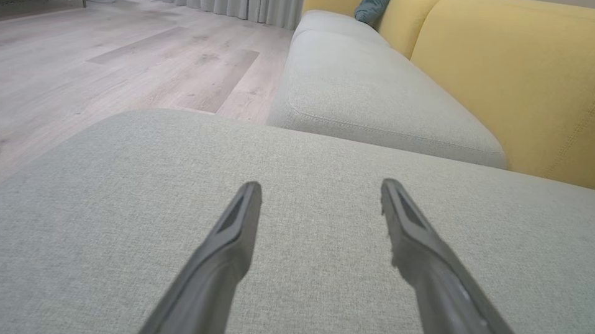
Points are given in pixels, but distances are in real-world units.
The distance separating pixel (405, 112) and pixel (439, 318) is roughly 26.7in.
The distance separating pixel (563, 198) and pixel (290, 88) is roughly 22.8in.
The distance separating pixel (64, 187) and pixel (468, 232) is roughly 15.7in.
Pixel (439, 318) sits 2.5in from the camera.
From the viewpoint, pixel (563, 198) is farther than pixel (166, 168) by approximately 3.6in.
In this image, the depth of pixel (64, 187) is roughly 11.4in.
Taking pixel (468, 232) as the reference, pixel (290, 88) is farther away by 17.2in.
